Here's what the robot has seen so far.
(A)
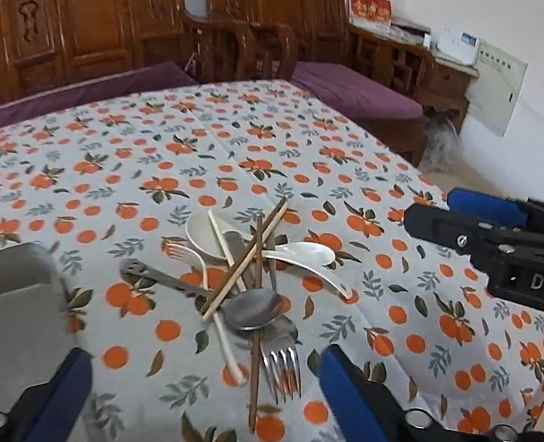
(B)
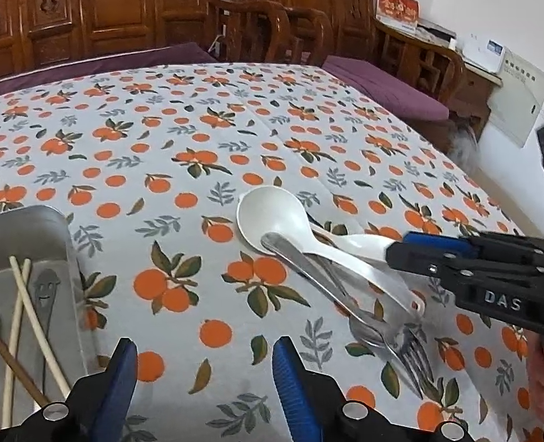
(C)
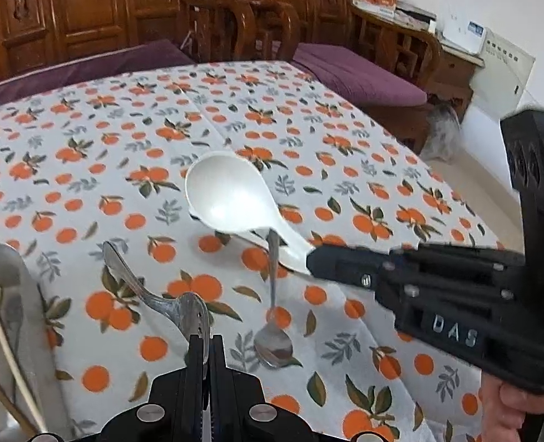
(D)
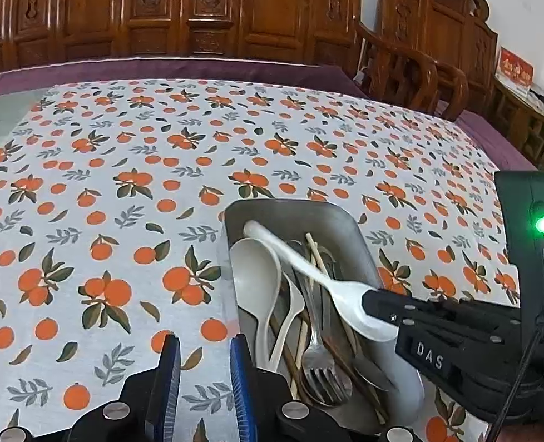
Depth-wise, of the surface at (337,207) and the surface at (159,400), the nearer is the surface at (159,400).
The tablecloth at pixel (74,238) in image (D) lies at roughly 0.299 m from the camera.
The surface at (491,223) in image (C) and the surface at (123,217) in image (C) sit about 1.593 m from each other.
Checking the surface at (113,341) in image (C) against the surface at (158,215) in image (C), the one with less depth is the surface at (113,341) in image (C).
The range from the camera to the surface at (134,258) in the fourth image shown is 0.297 m.
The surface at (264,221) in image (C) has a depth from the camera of 0.224 m.
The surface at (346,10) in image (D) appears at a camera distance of 1.196 m.
